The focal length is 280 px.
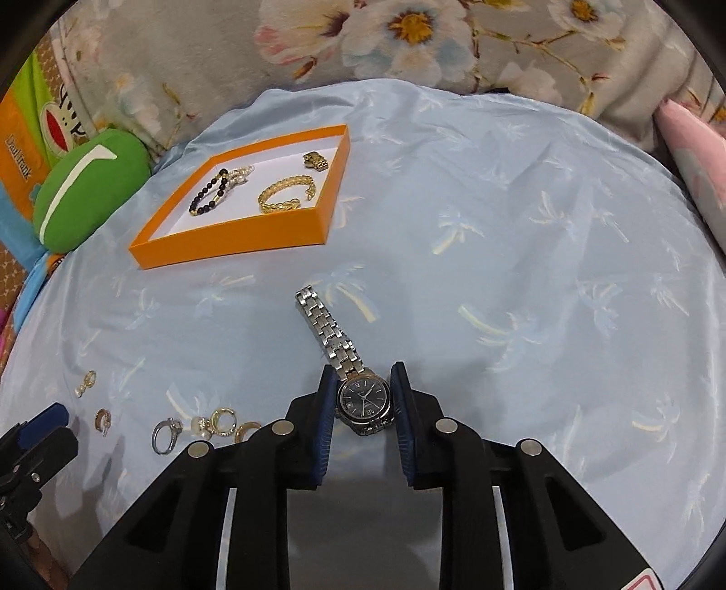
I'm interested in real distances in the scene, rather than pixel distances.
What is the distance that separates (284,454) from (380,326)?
3.59 inches

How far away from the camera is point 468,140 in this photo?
0.900 feet

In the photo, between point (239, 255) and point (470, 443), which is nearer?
point (470, 443)

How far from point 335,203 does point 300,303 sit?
0.367 feet

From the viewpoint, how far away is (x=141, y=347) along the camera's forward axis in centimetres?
16.1

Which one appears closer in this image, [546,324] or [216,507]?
[216,507]

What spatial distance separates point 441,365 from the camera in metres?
0.13

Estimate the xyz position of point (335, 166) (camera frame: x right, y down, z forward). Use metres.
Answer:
(-0.026, -0.125, 0.232)

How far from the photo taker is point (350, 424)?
0.11 meters

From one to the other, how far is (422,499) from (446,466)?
0.04m

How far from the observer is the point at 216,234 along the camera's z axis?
0.19 m

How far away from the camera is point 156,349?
158 mm

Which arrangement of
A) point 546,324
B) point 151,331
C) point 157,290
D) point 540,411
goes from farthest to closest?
1. point 157,290
2. point 151,331
3. point 546,324
4. point 540,411

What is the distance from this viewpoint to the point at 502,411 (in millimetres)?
110

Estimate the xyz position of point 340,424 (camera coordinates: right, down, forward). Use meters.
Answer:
(-0.011, 0.053, 0.118)

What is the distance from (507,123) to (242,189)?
344 mm

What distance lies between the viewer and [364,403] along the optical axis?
115 mm
